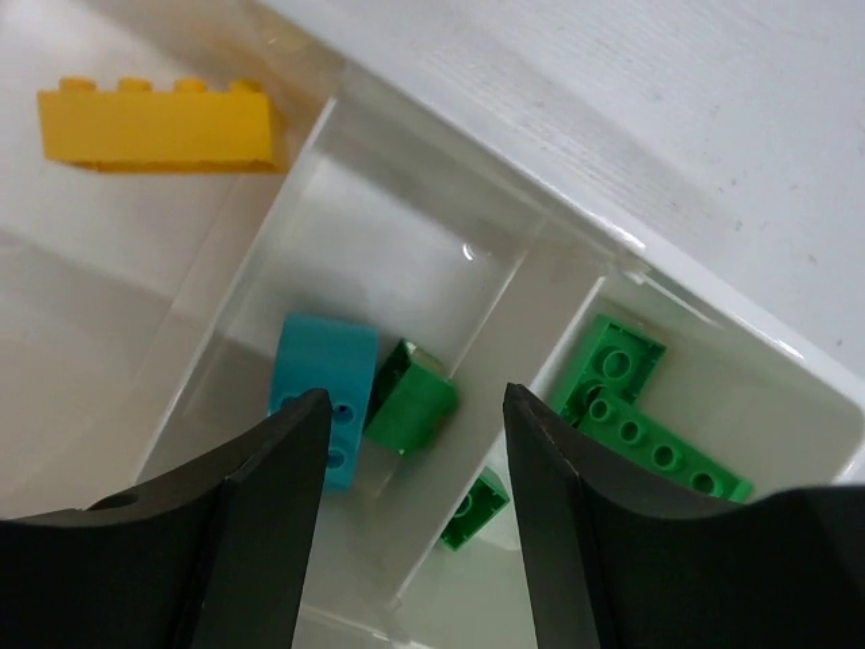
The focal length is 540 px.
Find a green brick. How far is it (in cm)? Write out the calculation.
Position in the image: (614, 358)
Edges: (580, 421), (631, 330)
Apparent span = sqrt((631 - 580)^2 + (421 - 330)^2) = 104 px
True span: about 4.3 cm
Depth = focal length * true span / apparent span = 540 * 4.3 / 104 = 22.3 cm
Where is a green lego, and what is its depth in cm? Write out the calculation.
Position in the image: (488, 499)
Edges: (441, 540), (501, 481)
Apparent span = sqrt((501 - 441)^2 + (540 - 481)^2) = 84 px
True span: about 3.4 cm
Depth = focal length * true span / apparent span = 540 * 3.4 / 84 = 21.9 cm
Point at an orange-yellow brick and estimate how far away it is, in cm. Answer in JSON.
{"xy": [187, 127], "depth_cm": 15.5}
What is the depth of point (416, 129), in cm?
11.8
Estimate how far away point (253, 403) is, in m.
0.211
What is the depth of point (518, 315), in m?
0.189
